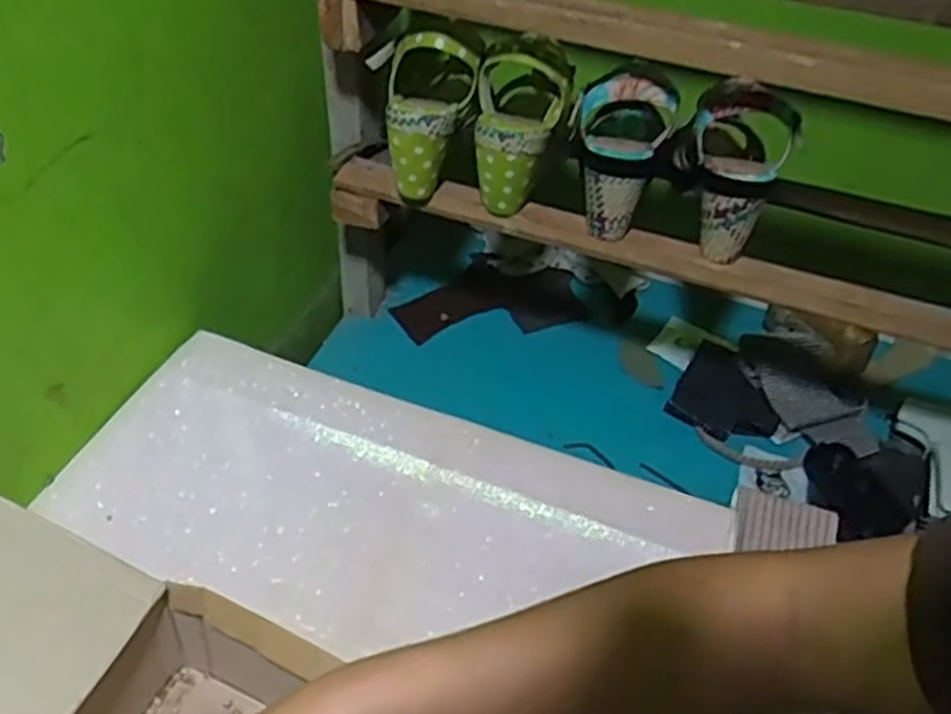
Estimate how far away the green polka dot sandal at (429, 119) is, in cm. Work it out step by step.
Edge pixels: (441, 32), (412, 202)
Physical size ≈ 15.2 cm
Size in the image = √((441 − 412)² + (202 − 32)²) = 172 px
Focal length ≈ 830 px
Depth = focal length × physical size / size in the image = 830 × 15.2 / 172 = 73.3 cm
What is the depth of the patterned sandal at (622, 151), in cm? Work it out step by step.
Edge pixels: (663, 72), (589, 232)
Physical size ≈ 15.3 cm
Size in the image = √((663 − 589)² + (232 − 72)²) = 176 px
Depth = focal length × physical size / size in the image = 830 × 15.3 / 176 = 72.2 cm
